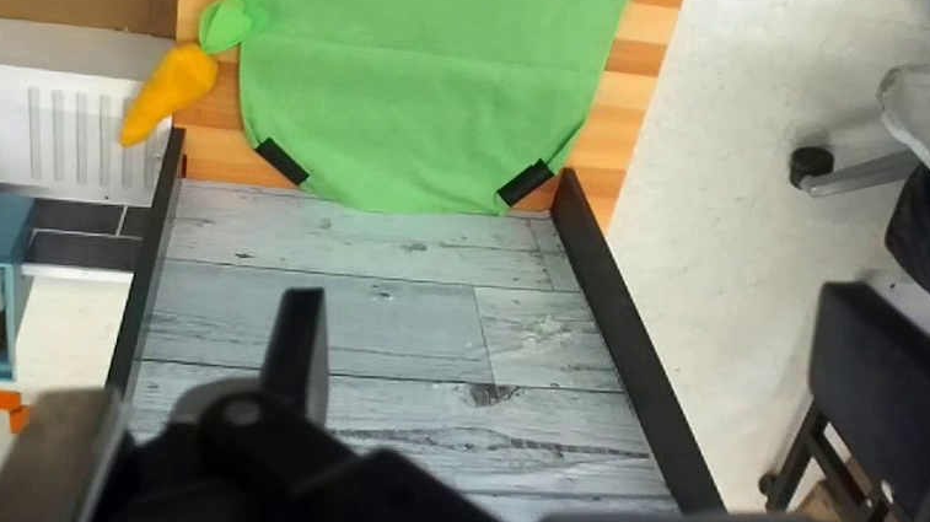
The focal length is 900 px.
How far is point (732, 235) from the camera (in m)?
1.518
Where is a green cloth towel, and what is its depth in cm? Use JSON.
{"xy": [419, 16], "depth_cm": 71.4}
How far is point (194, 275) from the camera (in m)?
0.677
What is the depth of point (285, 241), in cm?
73.2
